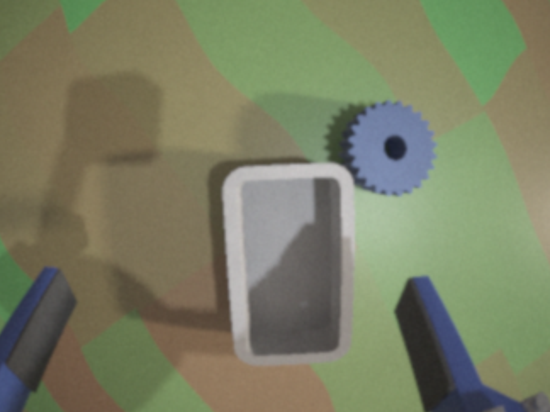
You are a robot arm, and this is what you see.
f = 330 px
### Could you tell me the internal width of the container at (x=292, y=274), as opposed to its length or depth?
4 cm

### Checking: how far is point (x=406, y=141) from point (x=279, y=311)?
10 cm

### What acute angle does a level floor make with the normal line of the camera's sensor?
84 deg

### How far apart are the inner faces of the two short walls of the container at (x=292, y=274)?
8 cm

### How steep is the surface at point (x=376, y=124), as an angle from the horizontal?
1 deg

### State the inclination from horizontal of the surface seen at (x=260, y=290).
0 deg

